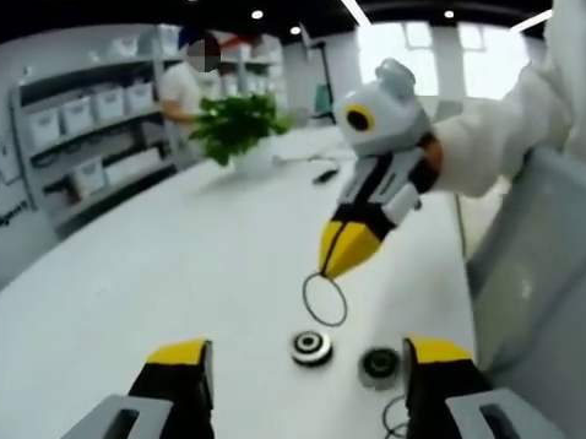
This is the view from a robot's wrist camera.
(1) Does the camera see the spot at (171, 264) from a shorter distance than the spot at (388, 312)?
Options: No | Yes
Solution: No
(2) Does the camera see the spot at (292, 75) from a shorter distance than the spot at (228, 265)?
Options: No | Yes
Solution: No
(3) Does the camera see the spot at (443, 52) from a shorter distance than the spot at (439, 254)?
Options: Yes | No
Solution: No
